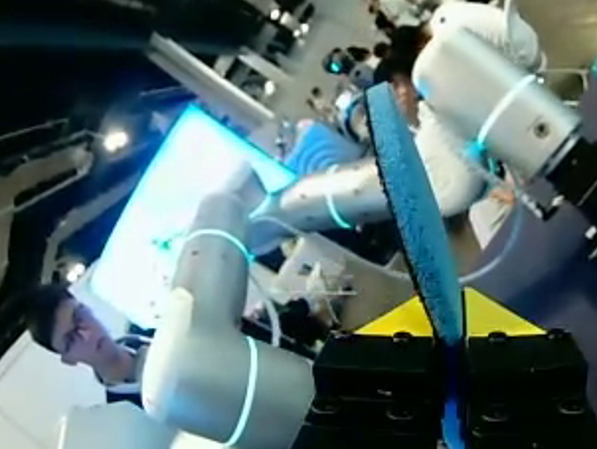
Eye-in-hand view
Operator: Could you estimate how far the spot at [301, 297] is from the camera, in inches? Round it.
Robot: 172 inches.
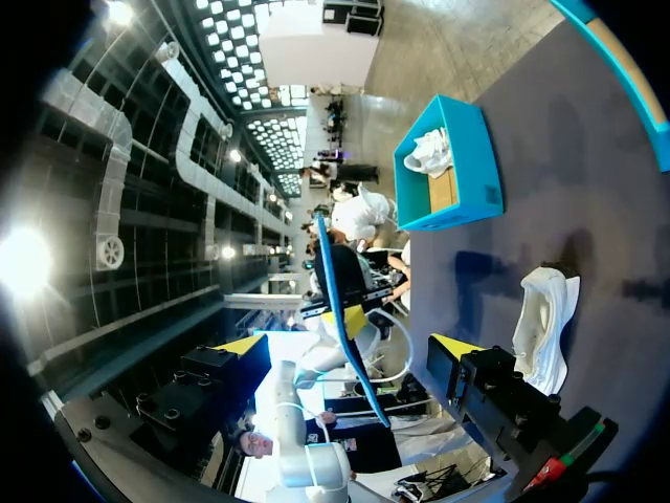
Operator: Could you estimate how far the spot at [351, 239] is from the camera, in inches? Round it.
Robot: 91 inches.
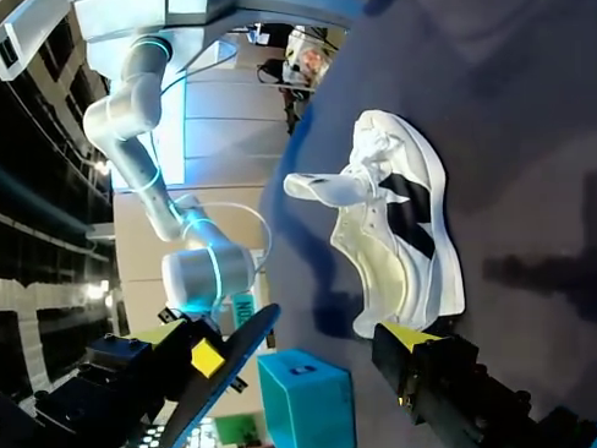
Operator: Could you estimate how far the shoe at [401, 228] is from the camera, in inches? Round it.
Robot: 10 inches.
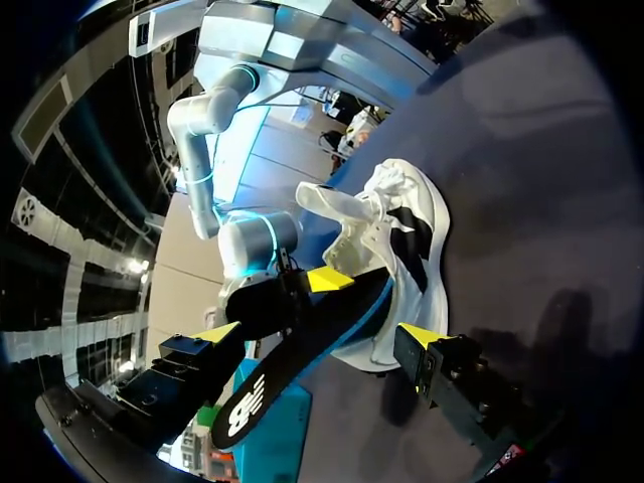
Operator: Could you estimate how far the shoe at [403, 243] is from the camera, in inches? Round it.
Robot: 8 inches.
